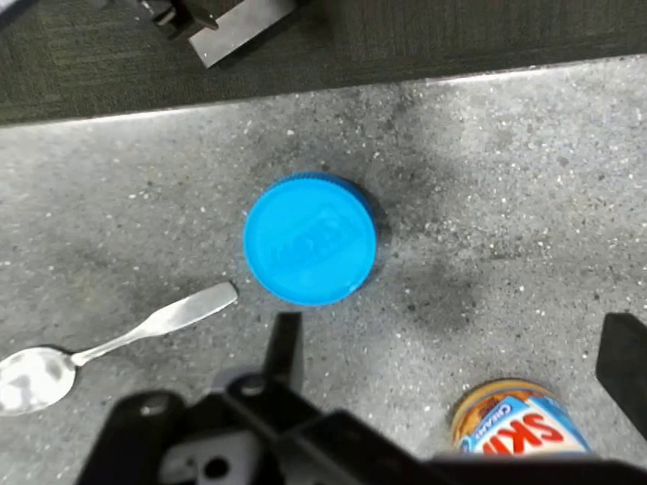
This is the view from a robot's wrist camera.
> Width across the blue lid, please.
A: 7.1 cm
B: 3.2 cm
A
